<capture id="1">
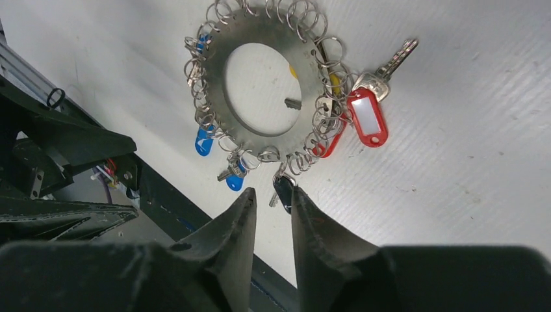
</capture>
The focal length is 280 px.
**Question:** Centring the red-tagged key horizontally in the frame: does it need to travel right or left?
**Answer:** left

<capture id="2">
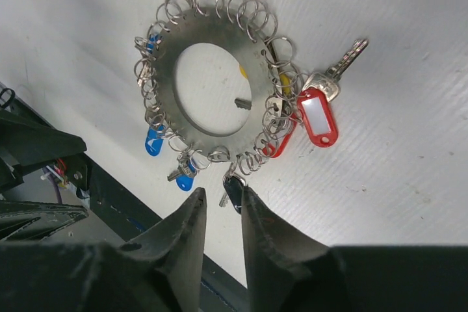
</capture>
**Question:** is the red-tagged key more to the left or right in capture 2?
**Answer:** right

